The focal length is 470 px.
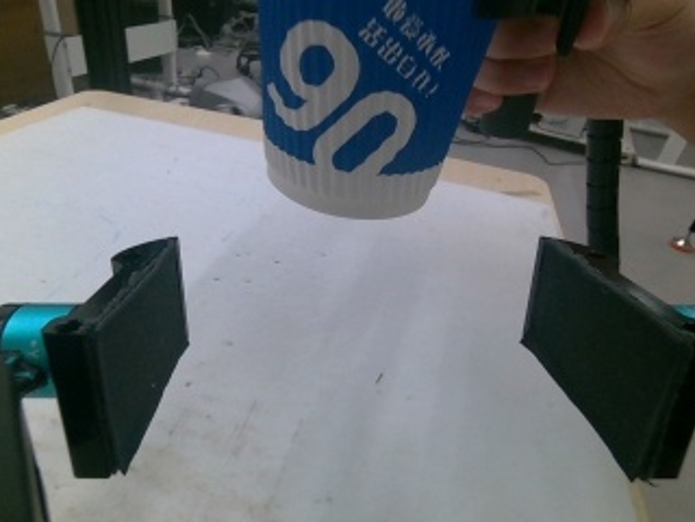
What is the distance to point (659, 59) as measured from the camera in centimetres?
21.2

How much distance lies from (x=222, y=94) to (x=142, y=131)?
1457mm

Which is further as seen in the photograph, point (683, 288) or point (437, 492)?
point (683, 288)

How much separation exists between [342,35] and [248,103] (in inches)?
72.78

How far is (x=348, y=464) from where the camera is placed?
19.8cm

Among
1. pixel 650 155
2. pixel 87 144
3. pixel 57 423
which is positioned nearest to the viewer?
pixel 57 423

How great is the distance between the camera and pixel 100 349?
66mm

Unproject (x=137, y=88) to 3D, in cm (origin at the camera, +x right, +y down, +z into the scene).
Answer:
(-108.0, -88.9, 234.7)

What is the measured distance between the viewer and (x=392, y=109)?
0.118 metres

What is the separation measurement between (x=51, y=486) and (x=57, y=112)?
450 millimetres

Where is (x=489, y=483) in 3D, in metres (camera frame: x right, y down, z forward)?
(0.059, 0.093, 0.201)

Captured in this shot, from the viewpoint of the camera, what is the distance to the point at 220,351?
0.786 feet

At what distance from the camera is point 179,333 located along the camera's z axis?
9.6cm

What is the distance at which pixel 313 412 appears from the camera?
8.56 inches

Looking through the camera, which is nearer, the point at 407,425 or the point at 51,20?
the point at 407,425

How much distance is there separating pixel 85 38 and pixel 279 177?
131.0cm

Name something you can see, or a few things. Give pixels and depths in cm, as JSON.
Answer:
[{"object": "cup", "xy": [374, 103], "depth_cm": 11.6}]

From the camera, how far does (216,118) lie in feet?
1.844
